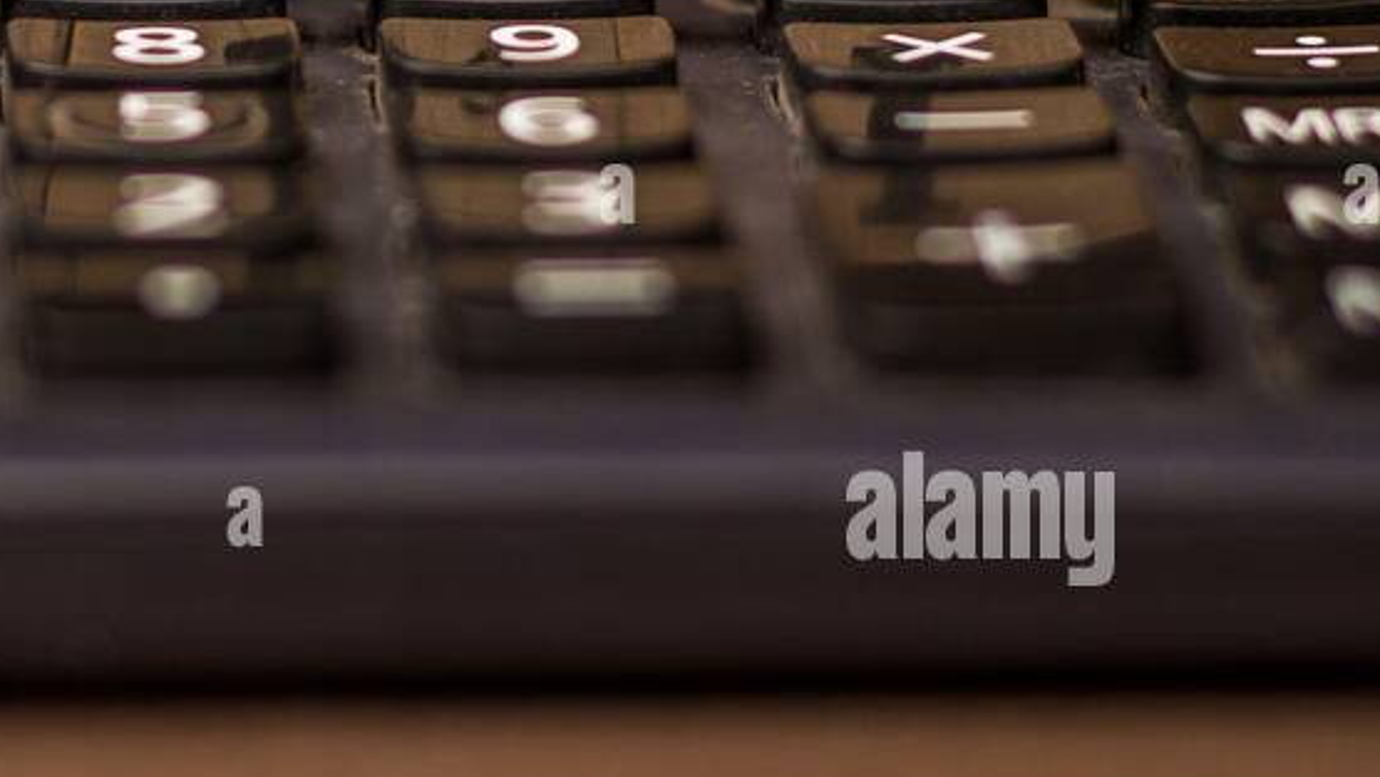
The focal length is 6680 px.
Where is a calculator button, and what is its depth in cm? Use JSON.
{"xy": [989, 232], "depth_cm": 32.9}
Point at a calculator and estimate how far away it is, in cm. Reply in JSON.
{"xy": [321, 237], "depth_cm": 32.9}
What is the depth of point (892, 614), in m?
0.318
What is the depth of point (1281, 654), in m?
0.321
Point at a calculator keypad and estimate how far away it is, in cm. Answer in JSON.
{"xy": [455, 140], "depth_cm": 33.8}
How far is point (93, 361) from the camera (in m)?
0.319
